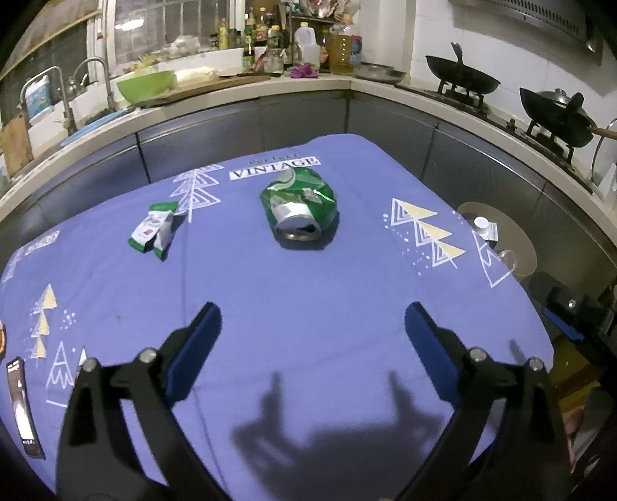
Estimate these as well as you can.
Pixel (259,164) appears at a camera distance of 17 in.
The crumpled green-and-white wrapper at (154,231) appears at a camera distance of 10 in.
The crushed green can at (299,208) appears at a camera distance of 10 in.
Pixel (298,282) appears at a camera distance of 10 in.
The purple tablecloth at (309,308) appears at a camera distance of 9 in.
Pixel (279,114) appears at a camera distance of 27 in.
